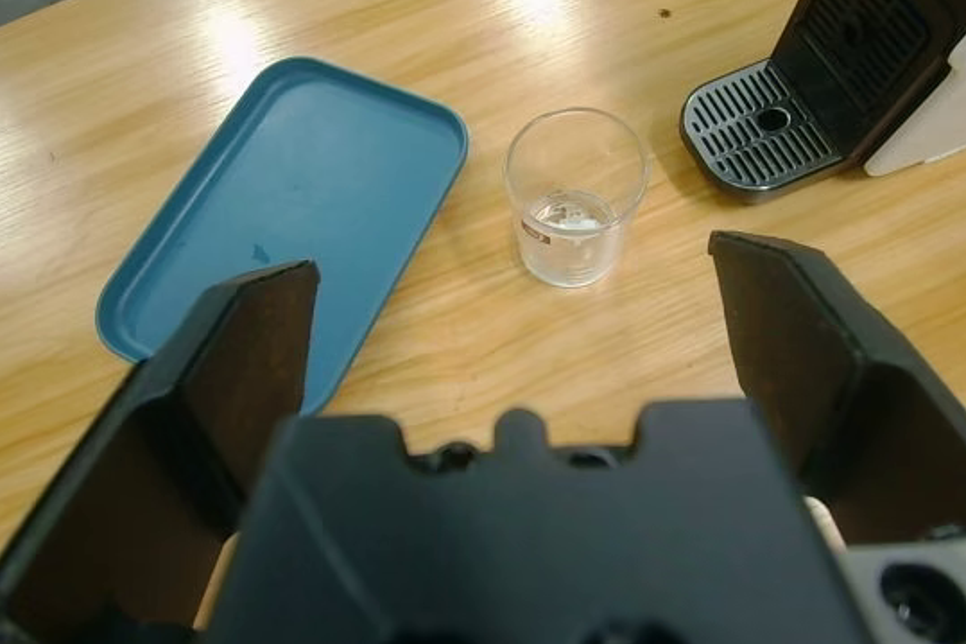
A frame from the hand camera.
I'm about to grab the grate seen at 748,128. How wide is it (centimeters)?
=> 7.1 centimeters.
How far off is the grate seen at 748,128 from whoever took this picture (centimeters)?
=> 33.0 centimeters.
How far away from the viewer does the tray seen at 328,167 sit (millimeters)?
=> 369 millimeters.
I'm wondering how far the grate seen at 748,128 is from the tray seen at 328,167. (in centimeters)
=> 27.6 centimeters.
